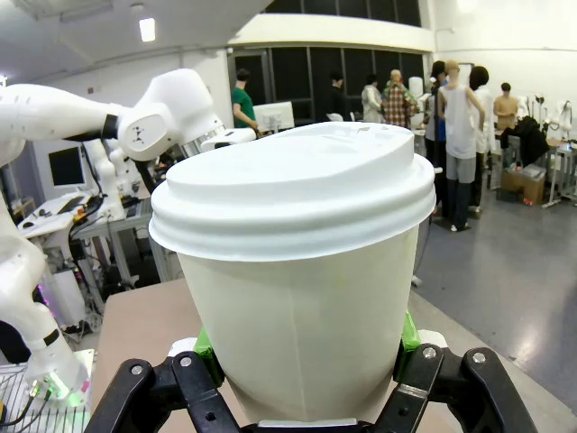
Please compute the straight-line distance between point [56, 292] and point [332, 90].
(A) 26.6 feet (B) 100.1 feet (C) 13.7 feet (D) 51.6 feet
C

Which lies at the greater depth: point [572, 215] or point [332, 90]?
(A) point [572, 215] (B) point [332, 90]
B

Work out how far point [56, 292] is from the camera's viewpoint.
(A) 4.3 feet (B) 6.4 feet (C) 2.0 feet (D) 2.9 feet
B

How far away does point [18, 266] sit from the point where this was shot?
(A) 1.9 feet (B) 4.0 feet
A

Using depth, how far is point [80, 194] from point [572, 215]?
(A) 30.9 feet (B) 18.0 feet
B

